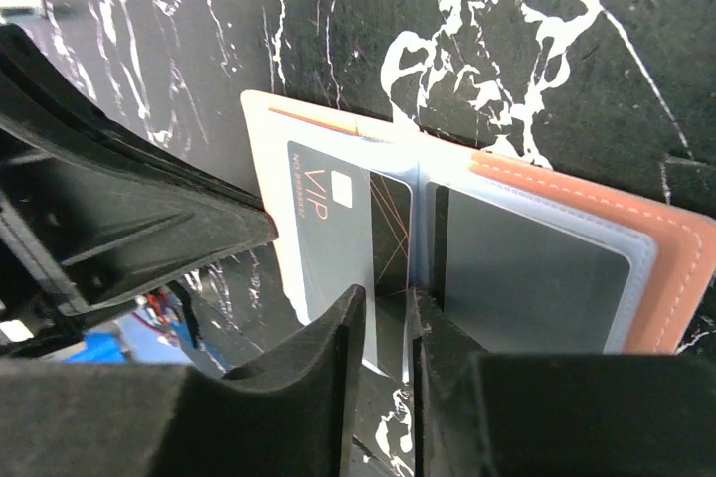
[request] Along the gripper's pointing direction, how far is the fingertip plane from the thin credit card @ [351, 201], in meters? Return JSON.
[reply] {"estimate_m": 0.02}
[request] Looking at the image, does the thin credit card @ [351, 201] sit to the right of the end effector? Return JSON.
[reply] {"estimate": false}
